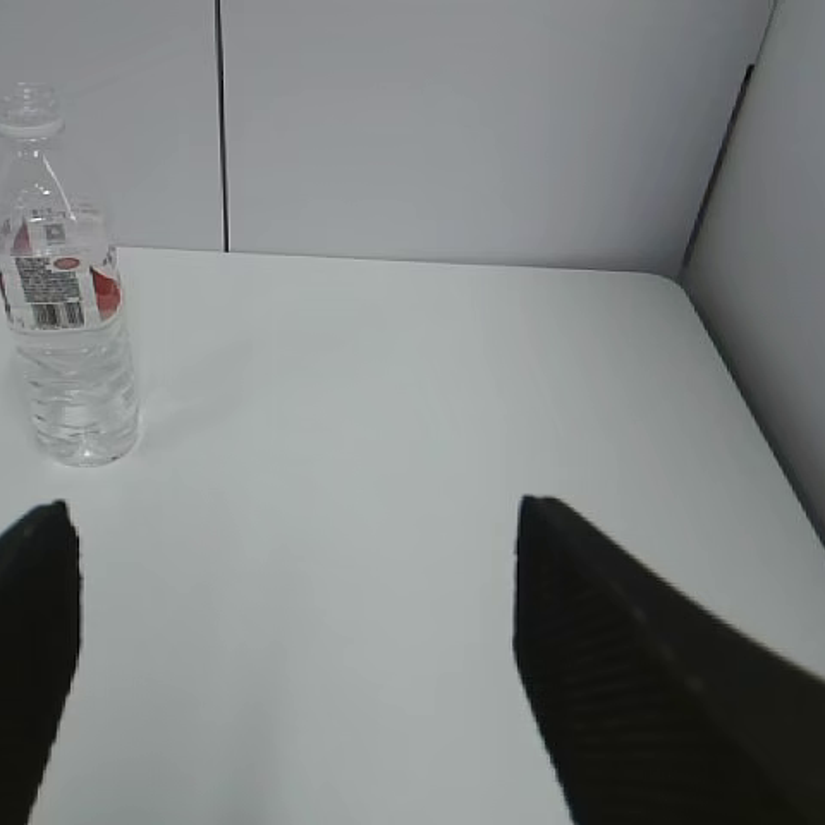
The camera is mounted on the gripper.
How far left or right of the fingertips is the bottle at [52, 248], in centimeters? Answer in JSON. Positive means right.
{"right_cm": -11.8}

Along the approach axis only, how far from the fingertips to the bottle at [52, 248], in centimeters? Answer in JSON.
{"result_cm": 32.6}

